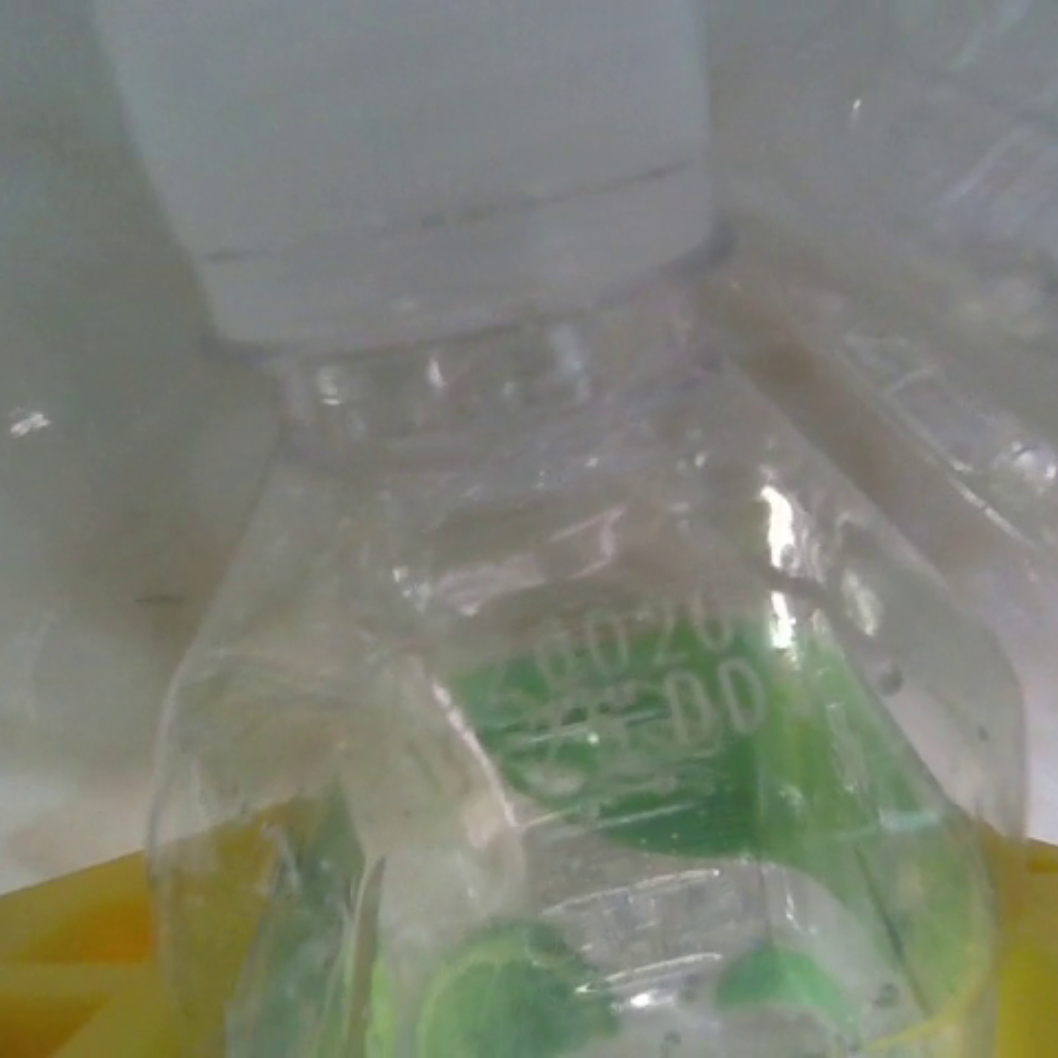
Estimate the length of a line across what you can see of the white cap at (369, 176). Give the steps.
Actual span ≈ 5.1 cm
Opposite edges: (150, 176), (706, 176)
Span in pixels = 706 − 150 = 556 px
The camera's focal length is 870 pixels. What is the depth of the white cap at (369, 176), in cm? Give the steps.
Distance = focal length × actual span / span in pixels = 870 × 5.1 / 556 = 8.0 cm
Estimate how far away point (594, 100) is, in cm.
8.0
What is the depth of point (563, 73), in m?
0.078
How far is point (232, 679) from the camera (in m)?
0.093
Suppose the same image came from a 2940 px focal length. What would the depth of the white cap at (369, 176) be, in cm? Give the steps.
Distance = focal length × actual span / span in pixels = 2940 × 5.1 / 556 = 27.0 cm
